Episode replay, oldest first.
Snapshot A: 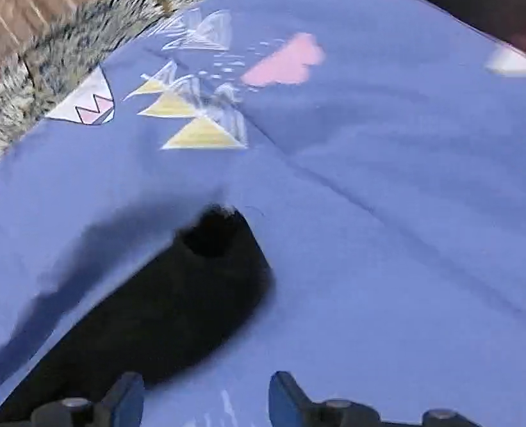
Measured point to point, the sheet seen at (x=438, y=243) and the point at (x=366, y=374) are 10.3 cm apart.
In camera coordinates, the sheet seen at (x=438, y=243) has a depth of 30.6 cm.
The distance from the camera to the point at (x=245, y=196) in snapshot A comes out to 40.9 cm.
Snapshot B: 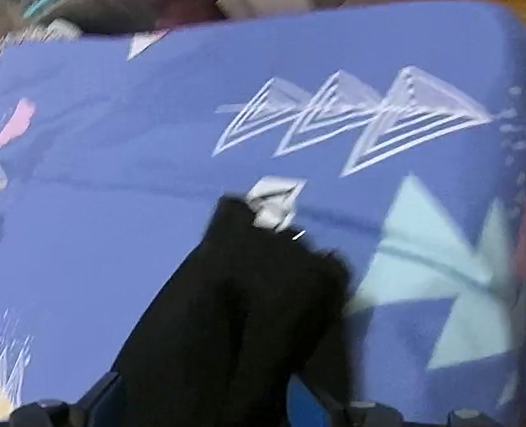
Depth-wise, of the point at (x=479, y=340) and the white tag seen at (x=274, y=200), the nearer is the point at (x=479, y=340).
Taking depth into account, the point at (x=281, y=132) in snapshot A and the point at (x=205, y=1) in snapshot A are 23.3 cm apart.
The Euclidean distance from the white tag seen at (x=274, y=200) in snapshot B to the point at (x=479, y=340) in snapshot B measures 16.3 cm.
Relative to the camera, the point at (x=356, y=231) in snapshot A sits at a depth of 34.4 cm.
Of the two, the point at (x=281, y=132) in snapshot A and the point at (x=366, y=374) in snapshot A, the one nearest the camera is the point at (x=366, y=374) in snapshot A.
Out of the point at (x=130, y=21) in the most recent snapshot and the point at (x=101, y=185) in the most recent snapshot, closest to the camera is the point at (x=101, y=185) in the most recent snapshot.
